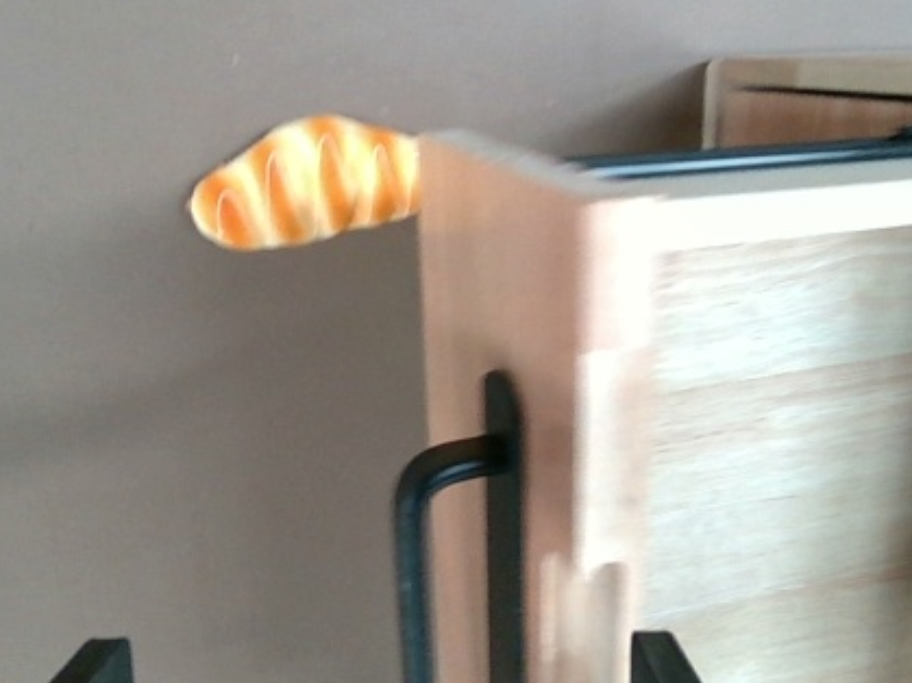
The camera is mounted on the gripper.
In the photo, the orange striped croissant-shaped toy at <325, 175> is found to the left of the gripper.
Using the gripper's own axes, the move from the fingertips to the black metal-looking handle at <488, 457> is 2.6 centimeters right, 0.8 centimeters up and 7.3 centimeters forward.
In the wrist camera frame, the gripper points at the orange striped croissant-shaped toy at <325, 175> by going up.
